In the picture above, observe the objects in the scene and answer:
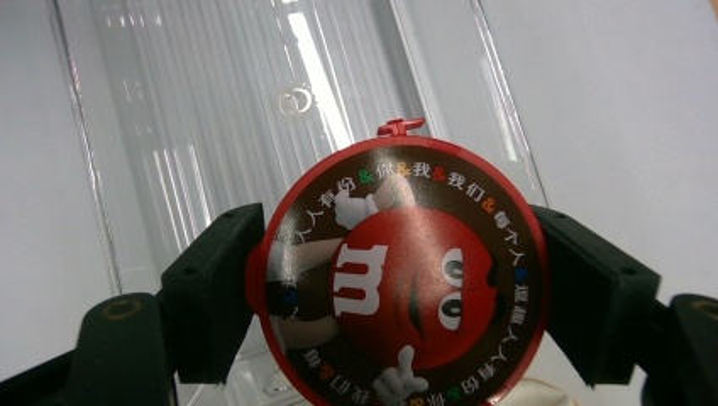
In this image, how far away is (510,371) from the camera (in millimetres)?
70

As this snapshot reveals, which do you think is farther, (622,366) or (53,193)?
(53,193)

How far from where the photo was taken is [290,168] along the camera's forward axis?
0.204 m

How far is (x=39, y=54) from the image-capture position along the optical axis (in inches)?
7.66

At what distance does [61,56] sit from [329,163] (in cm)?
21.1

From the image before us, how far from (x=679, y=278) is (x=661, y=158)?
3.07 inches

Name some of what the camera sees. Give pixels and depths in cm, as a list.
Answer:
- red-lidded candy jar [398,279]: 6.8 cm

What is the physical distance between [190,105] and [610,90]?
10.33 inches

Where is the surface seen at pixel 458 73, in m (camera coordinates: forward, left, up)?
(0.225, -0.061, 0.079)

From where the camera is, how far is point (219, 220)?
0.276 ft

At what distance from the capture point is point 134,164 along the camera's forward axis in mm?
195

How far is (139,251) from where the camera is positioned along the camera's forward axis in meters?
0.190

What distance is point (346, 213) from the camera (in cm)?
6.8

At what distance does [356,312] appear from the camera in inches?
2.68

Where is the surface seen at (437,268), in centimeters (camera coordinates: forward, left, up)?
(6.8, -1.5, -1.2)

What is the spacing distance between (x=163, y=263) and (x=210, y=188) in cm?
4.6

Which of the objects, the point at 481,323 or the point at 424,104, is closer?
the point at 481,323

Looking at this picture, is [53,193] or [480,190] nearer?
[480,190]
